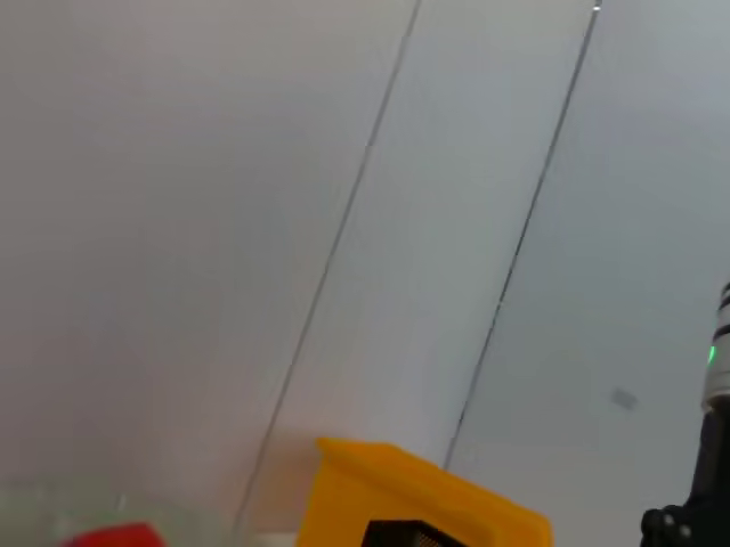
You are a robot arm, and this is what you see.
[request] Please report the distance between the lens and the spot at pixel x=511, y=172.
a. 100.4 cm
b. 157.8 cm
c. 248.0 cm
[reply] a.
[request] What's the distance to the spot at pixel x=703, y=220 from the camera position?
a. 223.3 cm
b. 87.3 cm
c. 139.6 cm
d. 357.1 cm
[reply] b.
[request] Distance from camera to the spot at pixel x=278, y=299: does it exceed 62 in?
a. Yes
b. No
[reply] b.
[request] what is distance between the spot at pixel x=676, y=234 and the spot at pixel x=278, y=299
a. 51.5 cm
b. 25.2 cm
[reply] a.
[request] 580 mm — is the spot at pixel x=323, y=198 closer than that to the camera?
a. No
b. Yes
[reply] a.
